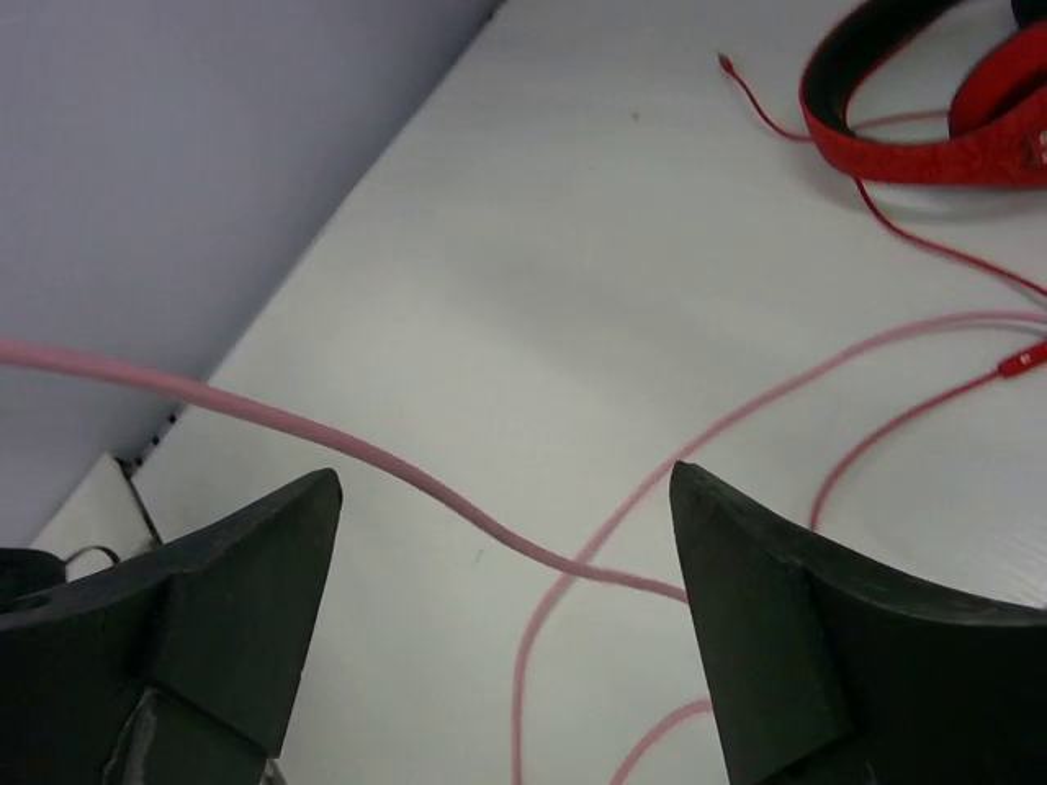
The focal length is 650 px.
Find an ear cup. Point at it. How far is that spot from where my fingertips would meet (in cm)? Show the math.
Where the fingertips would meet: at (504, 481), depth ≈ 14.9 cm
Ear cup: at (1011, 72), depth ≈ 28.8 cm
Forward = object depth − fingertip depth = 28.8 − 14.9 = 13.9 cm
Right of the fingertips ≈ 22.3 cm
Down from the fingertips ≈ -16.5 cm
Total distance = √(forward² + right² + down²) = √(13.9² + 22.3² + (-16.5)²) = 31.0 cm
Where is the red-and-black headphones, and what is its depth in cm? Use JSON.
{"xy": [993, 146], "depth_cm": 30.2}
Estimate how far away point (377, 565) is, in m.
0.444
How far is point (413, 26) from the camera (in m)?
0.744
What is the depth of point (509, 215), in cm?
54.9
